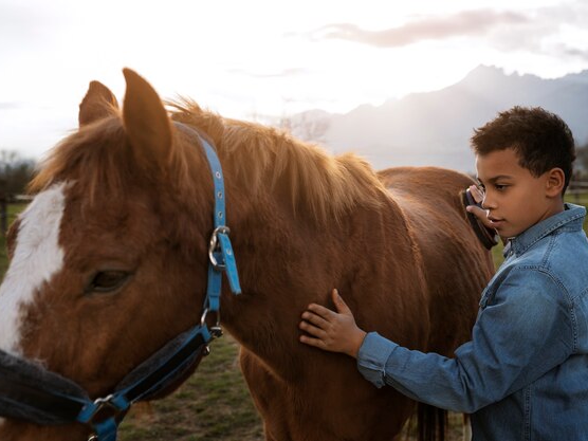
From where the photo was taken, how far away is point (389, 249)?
2320 mm

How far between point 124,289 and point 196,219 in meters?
0.31

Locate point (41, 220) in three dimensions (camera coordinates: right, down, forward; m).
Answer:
(-0.74, 0.00, 1.47)

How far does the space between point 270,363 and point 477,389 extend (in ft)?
2.66

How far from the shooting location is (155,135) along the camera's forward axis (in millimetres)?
1510

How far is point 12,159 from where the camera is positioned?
3962 centimetres

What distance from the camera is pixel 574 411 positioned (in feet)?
5.85

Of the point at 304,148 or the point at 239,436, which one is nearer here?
the point at 304,148

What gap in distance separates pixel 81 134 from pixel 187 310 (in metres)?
0.68

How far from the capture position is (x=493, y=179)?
1.96 meters

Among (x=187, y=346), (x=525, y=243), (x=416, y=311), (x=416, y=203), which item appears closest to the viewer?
(x=187, y=346)

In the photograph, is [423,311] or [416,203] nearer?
[423,311]

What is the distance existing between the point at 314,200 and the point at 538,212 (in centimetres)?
89

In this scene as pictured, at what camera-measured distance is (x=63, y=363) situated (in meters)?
1.46

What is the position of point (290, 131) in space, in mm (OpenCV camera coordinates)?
(-16, -394, 2204)

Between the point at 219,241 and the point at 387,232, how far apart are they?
995 millimetres

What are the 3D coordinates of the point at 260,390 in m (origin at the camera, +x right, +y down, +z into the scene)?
(-0.17, 0.85, 2.48)

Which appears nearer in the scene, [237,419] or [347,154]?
[347,154]

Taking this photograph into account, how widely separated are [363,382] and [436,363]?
383 mm

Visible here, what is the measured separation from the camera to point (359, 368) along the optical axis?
2014mm

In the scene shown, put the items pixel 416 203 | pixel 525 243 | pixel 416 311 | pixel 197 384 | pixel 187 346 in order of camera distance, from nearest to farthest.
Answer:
1. pixel 187 346
2. pixel 525 243
3. pixel 416 311
4. pixel 416 203
5. pixel 197 384

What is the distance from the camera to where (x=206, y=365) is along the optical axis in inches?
246

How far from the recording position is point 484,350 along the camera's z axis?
71.0 inches
